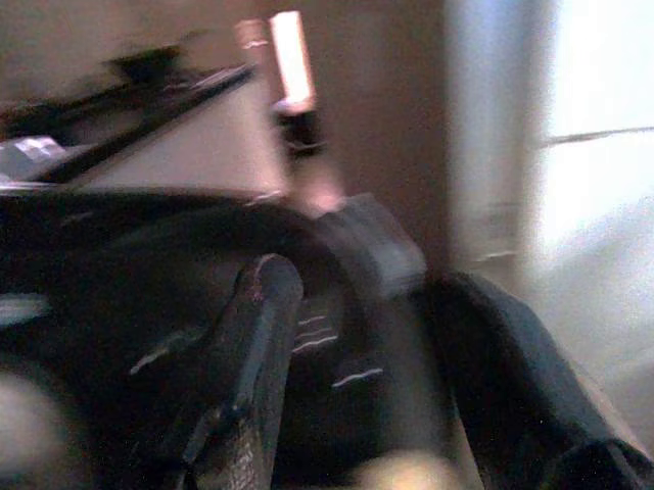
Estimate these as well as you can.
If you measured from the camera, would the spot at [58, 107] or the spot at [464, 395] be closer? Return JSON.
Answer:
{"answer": "spot at [464, 395]"}
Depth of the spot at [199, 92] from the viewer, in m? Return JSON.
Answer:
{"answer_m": 0.899}
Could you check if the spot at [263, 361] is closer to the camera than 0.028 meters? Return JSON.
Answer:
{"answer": false}
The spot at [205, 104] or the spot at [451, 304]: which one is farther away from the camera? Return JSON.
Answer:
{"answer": "spot at [205, 104]"}
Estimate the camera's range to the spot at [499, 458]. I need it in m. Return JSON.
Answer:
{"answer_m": 0.066}
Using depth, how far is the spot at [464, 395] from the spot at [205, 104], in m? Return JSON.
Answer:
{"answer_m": 0.940}
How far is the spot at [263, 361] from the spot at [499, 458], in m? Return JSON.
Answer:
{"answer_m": 0.041}
